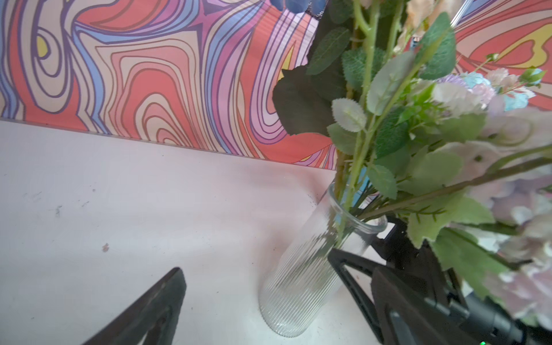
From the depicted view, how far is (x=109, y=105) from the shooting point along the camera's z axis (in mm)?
429

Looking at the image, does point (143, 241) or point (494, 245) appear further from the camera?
point (143, 241)

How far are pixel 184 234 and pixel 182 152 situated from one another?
23.7cm

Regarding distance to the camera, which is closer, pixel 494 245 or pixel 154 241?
pixel 494 245

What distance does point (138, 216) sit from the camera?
311mm

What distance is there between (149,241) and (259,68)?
439 mm

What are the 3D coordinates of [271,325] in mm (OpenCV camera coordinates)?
(-9, 200, 263)

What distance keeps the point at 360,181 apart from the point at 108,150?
47.8cm

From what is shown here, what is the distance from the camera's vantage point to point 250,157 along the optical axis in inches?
25.56

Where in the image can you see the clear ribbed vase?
[298,286]

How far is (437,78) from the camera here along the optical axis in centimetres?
14.2

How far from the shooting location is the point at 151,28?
1.287 feet

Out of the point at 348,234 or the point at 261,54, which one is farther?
the point at 261,54

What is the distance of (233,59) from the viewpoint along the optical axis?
18.79 inches

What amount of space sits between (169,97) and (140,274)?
14.64 inches

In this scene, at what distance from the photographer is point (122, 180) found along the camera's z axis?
352mm

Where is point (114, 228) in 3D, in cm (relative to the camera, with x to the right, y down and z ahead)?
(-23.9, 8.1, 28.2)

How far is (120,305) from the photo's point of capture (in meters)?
0.221
